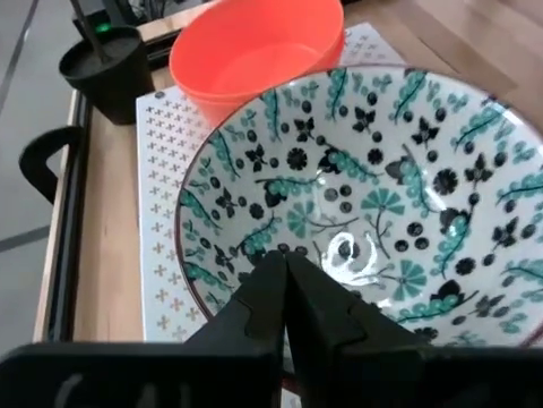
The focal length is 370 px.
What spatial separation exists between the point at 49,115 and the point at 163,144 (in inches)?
96.43

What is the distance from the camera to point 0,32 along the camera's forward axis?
331.3 centimetres

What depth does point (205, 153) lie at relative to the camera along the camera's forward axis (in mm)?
150

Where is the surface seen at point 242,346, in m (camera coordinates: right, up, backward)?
(-0.004, -0.021, -0.055)

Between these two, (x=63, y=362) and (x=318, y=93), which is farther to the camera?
(x=318, y=93)

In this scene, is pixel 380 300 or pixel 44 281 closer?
pixel 380 300

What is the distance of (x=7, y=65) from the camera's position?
112.09 inches

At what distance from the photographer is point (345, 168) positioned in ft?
0.573

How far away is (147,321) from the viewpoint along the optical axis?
0.195 metres

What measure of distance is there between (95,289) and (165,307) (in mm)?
226

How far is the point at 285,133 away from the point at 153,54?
0.552 meters

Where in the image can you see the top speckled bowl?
(378, 204)

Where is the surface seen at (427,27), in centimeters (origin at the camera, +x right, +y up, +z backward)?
(22.9, 26.0, -54.9)

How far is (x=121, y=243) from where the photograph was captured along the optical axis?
0.411 m

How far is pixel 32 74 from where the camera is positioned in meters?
2.662

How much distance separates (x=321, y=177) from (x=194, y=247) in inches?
2.86

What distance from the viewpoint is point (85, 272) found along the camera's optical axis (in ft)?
1.299

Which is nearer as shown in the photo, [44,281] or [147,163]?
[147,163]
